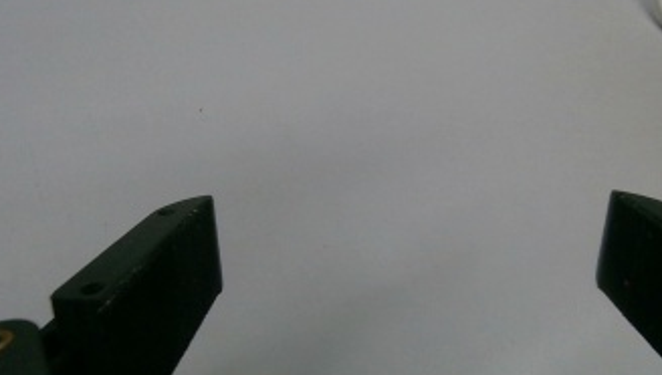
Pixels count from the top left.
Question: How far from the camera would you say point 11,128 is?
Answer: Roughly 19.1 cm.

Question: How far from the camera would you say point 83,236 is?
Answer: Roughly 16.1 cm.

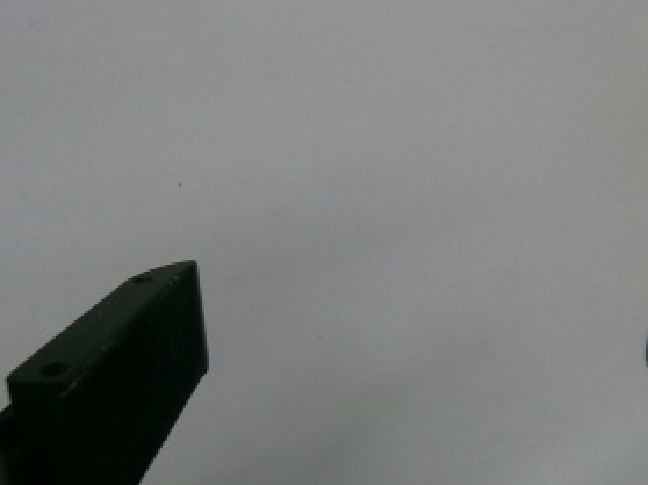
Question: How far from the camera would you say point 623,309 is?
Answer: Roughly 17.8 cm.

Question: How far from the camera would you say point 354,432 is?
Answer: Roughly 14.7 cm.

